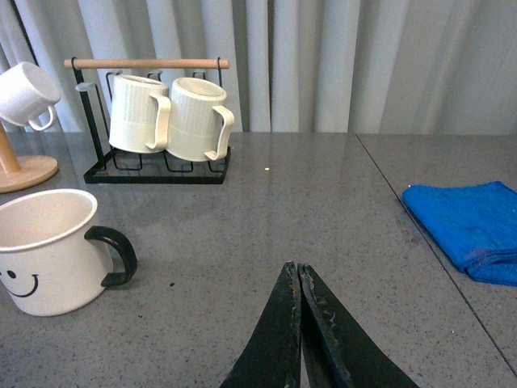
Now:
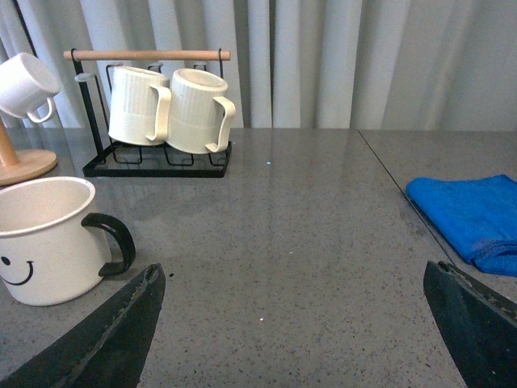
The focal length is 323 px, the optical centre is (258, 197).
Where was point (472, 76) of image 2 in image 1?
[469, 80]
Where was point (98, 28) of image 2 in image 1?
[97, 34]
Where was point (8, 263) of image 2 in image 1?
[14, 277]
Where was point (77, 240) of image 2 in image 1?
[81, 253]
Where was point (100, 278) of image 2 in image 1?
[102, 288]
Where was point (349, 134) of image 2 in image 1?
[347, 138]
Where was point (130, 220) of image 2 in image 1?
[131, 228]
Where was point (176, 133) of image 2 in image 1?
[176, 141]
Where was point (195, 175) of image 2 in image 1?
[194, 181]
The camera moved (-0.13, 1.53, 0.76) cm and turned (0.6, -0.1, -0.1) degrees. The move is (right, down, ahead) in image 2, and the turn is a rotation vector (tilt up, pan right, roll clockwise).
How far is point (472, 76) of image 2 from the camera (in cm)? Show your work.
In image 1: (469, 80)
Lens distortion: small
With the camera's turn undone = (469, 80) rotated by (-0.6, 0.1, 0.1) degrees = (469, 84)
Shift in y = 84 - 76 = 8 px, too small to triangulate
Estimated depth ≈ 70.8 cm
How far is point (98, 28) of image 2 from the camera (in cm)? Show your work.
In image 1: (97, 34)
Lens distortion: small
With the camera's turn undone = (97, 34) rotated by (-0.6, 0.1, 0.1) degrees = (99, 38)
Shift in y = 38 - 28 = 10 px
Pixels from centre = 38 - 197 = -159 px
Depth = (focal length * move down - pixels from centre * move ahead) / shift = (323 * 1.53 - (-159) * 0.76) / 10 = (494.19 - (-120.84)) / 10 = 615.03 / 10 = 61.5 cm
